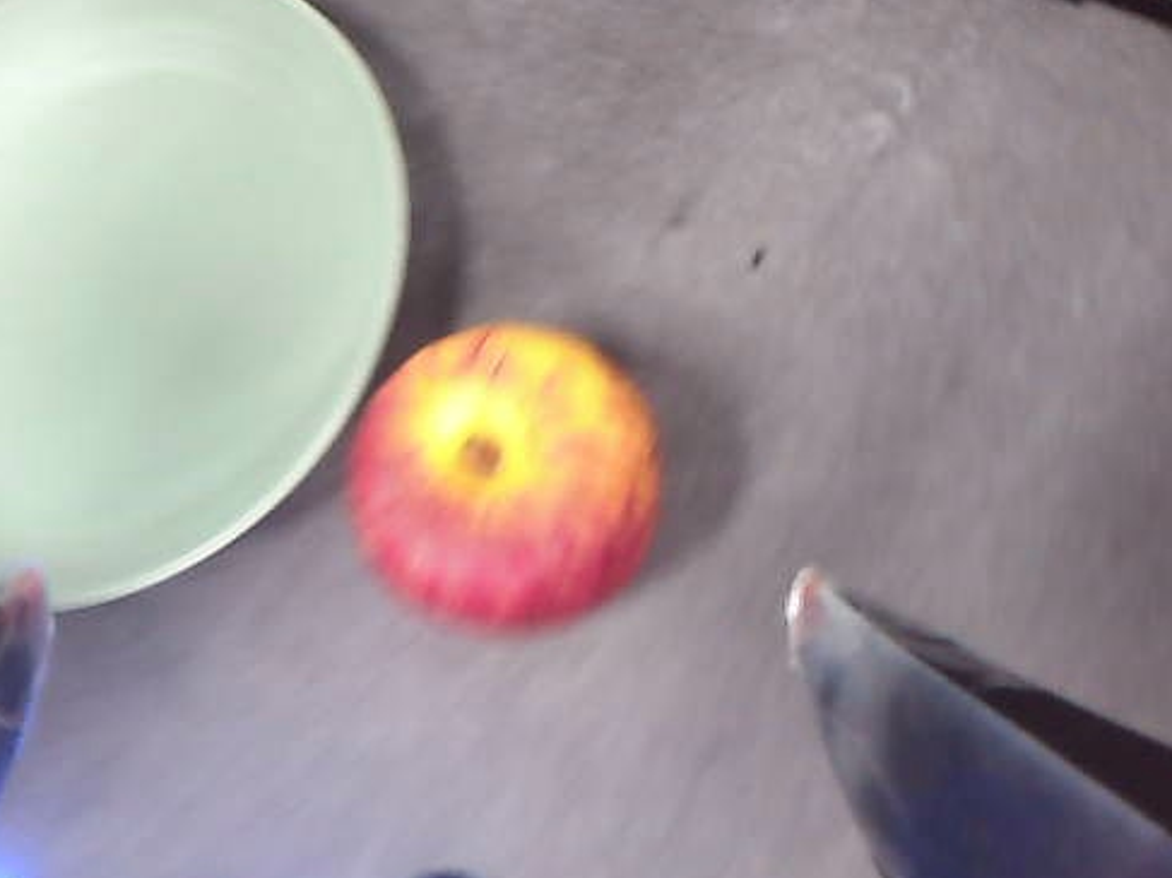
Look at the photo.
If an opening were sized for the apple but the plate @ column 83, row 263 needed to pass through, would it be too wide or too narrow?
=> too narrow
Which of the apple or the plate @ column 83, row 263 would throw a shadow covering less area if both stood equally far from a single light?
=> the apple
